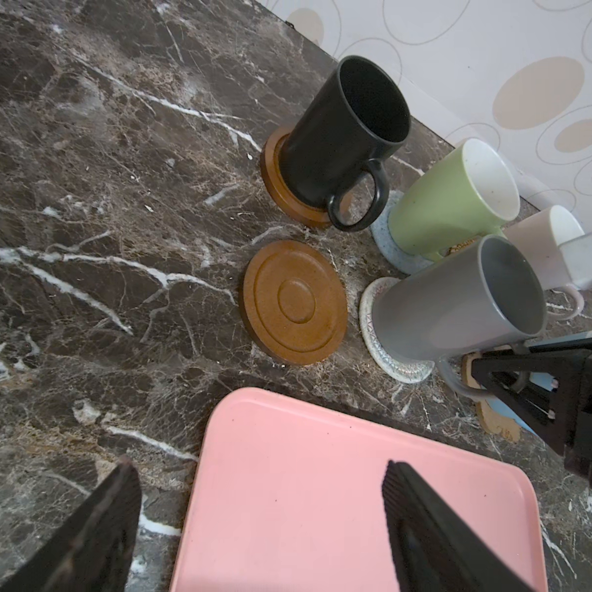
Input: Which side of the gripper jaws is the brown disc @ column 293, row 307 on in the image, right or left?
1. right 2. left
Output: 1
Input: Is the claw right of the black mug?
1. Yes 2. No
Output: 2
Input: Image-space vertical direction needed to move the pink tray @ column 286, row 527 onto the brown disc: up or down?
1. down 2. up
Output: 2
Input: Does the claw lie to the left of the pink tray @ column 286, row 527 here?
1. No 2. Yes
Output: 2
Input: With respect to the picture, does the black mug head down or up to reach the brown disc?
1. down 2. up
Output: 1
